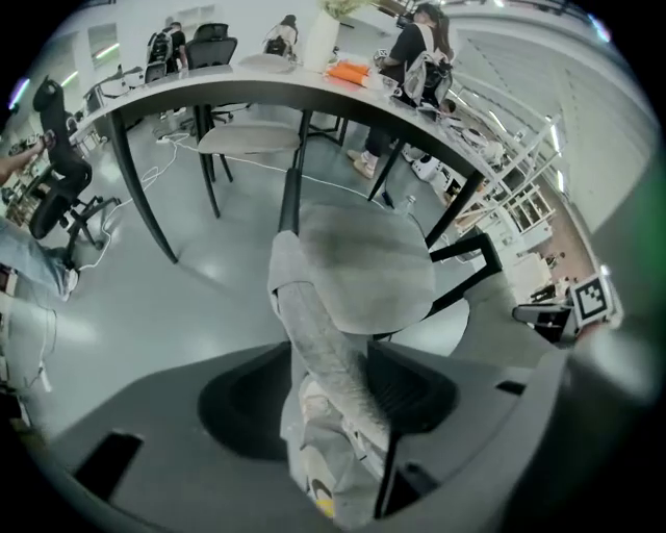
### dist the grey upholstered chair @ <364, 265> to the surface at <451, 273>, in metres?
Straight line: 1.223 m.

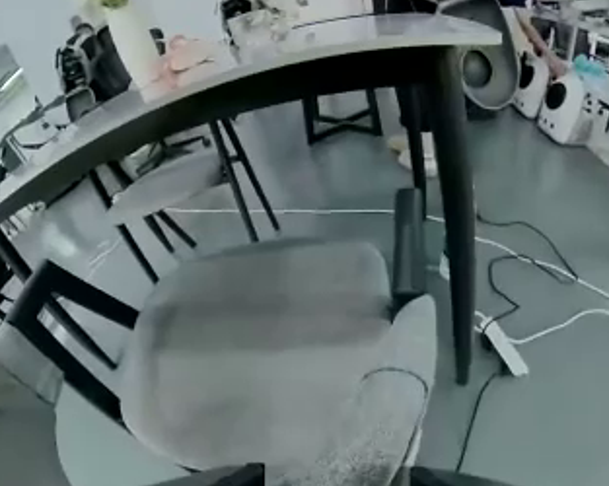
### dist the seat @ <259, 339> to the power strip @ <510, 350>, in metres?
Straight line: 0.668 m.

